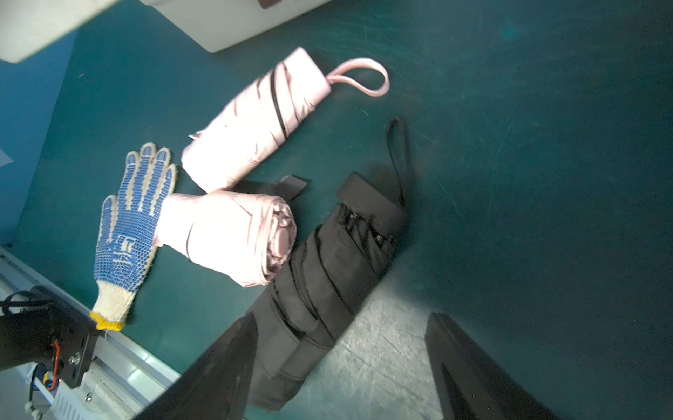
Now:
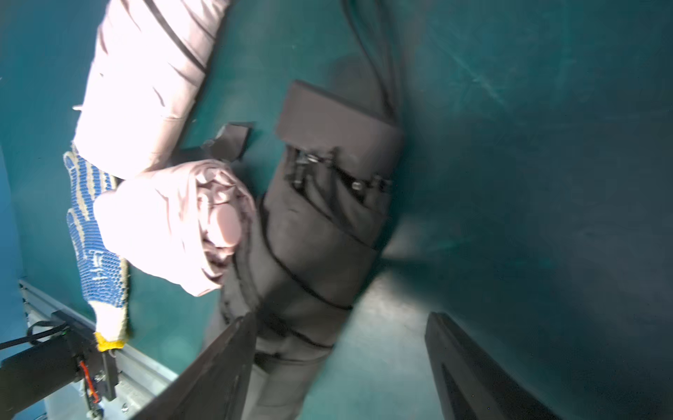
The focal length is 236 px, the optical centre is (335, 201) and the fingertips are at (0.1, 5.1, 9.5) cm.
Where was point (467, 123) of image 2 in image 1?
[441, 220]
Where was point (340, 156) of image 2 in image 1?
[373, 219]
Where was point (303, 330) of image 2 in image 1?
[325, 319]
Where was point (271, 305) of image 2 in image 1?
[313, 296]
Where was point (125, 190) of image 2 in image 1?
[210, 200]
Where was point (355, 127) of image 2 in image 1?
[385, 207]
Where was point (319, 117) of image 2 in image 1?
[364, 197]
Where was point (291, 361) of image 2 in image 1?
[313, 341]
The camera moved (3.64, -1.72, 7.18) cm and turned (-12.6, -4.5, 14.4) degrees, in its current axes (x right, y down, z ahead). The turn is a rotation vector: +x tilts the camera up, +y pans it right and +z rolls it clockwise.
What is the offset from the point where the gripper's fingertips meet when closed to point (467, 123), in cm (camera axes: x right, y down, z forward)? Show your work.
Same point in image 1: (441, 220)
Lens distortion: small, but non-square pixels can throw off triangulation
Depth ≈ 9.9 cm
Right of the camera ≈ 5.6 cm
Down from the camera ≈ -3.1 cm
Offset = (right, down, depth) - fingertips = (5.6, -3.1, 9.9) - (0.1, 5.1, 9.5) = (5.5, -8.2, 0.4) cm
If I closed now, would that point be between the fingertips? no
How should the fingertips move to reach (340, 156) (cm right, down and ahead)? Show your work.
Same point in image 1: (373, 219)
Lens distortion: small
Corrected for the turn = (373, 219) rotated by (12.6, 4.5, -14.4) degrees = (390, 154)
Parallax in x = 390 - 340 = 50 px
Pixels from centre = 390 - 335 = 55 px
Depth = (focal length · move right - pixels from centre · move ahead) / parallax = (236 · 3.64 - 55 · 7.18) / 50 = (859.04 - 394.9) / 50 = 464.14 / 50 = 9.3 cm
Right of the camera ≈ 0.2 cm
Down from the camera ≈ -1.6 cm
Offset = (right, down, depth) - fingertips = (0.2, -1.6, 9.3) - (0.1, 5.1, 9.5) = (0.1, -6.7, -0.2) cm
If I closed now, would that point be between the fingertips? no
